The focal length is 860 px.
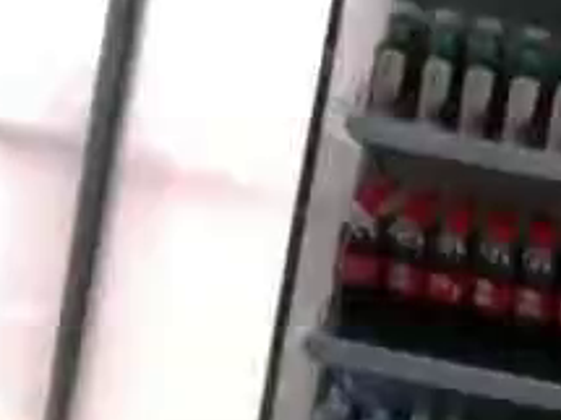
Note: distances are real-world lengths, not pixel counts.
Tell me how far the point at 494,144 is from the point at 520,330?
305mm

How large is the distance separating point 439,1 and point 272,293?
0.813 m

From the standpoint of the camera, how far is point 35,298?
2.271 metres

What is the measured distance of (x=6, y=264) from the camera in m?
2.288

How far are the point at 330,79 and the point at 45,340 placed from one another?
1.262 metres

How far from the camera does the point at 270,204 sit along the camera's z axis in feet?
6.899

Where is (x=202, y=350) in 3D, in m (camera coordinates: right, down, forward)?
(-0.174, 0.338, 2.164)

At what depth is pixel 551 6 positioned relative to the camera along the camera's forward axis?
157.5 centimetres

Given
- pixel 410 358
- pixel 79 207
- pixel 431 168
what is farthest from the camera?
pixel 79 207

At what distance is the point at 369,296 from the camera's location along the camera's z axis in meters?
1.414

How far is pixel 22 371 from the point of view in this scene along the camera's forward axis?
228.6 centimetres

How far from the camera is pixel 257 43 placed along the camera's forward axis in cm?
209.3

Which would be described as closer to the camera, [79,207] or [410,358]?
[410,358]

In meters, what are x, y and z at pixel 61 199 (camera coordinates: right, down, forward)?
(-0.497, -0.023, 2.239)

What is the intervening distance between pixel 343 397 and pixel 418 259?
0.355 metres

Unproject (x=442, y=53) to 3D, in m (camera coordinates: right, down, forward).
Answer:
(0.261, -0.253, 1.379)

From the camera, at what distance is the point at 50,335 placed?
226.0 cm

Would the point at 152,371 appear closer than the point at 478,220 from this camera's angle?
No

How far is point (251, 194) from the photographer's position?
83.20 inches

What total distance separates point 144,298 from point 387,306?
36.38 inches

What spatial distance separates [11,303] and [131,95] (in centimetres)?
58.6

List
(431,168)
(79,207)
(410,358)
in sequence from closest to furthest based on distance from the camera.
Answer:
(410,358), (431,168), (79,207)
